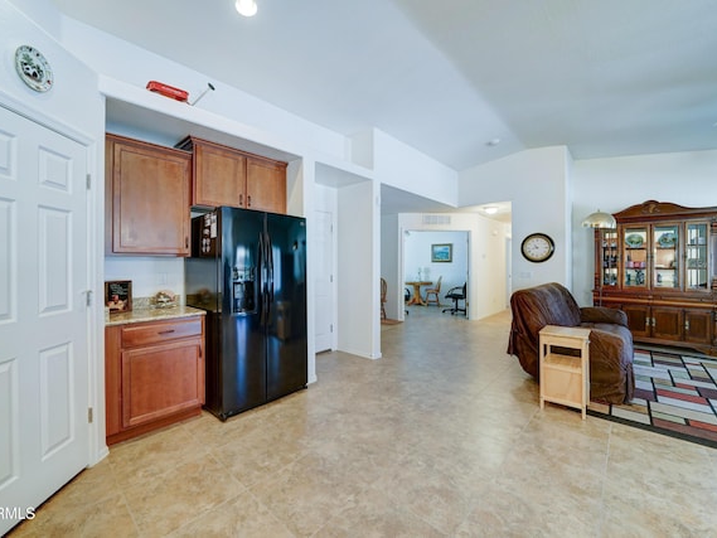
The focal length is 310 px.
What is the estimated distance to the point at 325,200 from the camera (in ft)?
14.5

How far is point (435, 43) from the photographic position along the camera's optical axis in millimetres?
2901

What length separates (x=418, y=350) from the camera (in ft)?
15.5

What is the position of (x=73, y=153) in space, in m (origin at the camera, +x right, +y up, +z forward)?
(-1.71, 0.70, 1.82)

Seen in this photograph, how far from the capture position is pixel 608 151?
518 centimetres

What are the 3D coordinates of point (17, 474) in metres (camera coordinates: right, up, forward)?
(-1.69, -1.01, 1.48)

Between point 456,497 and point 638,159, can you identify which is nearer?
point 456,497

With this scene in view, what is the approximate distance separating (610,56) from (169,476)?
4.80 m

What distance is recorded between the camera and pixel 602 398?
297cm

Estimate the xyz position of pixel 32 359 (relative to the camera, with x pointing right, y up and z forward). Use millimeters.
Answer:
(-1707, -474, 1572)

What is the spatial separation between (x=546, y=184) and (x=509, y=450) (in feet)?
15.0

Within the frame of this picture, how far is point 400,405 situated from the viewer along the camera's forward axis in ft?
9.52

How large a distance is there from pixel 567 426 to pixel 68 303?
3.61 meters

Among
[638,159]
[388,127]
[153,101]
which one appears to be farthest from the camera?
[638,159]

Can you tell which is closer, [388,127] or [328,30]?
[328,30]

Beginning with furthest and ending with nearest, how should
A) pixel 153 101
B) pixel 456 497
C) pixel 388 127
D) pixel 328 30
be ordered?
pixel 388 127
pixel 328 30
pixel 153 101
pixel 456 497

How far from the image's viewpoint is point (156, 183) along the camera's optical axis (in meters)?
2.50

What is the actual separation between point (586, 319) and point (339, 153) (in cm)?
410

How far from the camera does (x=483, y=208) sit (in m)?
6.49

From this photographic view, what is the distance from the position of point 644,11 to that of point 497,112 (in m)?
1.75

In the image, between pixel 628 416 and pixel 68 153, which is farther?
pixel 628 416

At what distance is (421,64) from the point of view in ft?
10.4

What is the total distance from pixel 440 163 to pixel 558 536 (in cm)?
532
